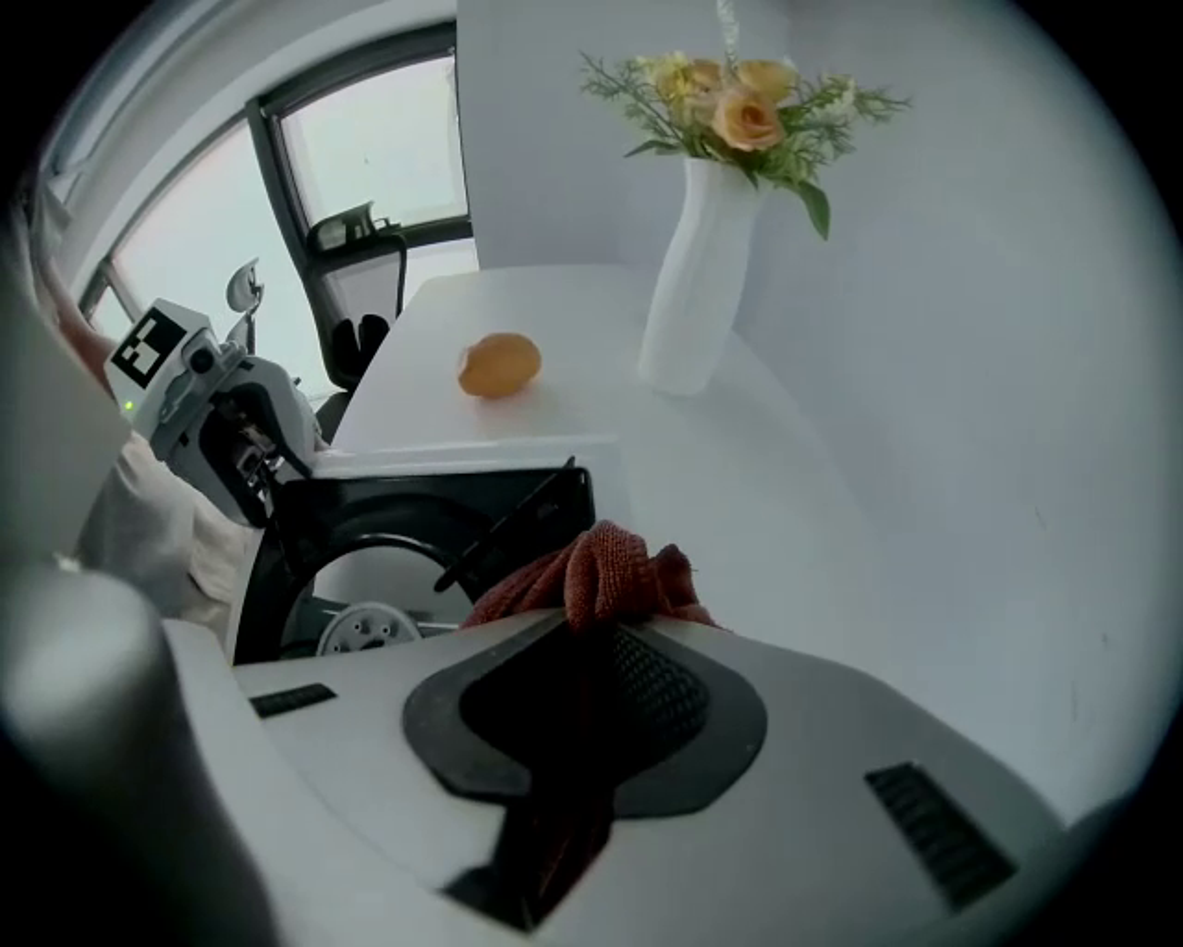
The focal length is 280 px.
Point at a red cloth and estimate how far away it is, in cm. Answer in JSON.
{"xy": [605, 578], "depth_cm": 9.8}
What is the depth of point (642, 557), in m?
0.102
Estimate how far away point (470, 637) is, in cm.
7.6
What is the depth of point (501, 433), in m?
0.276
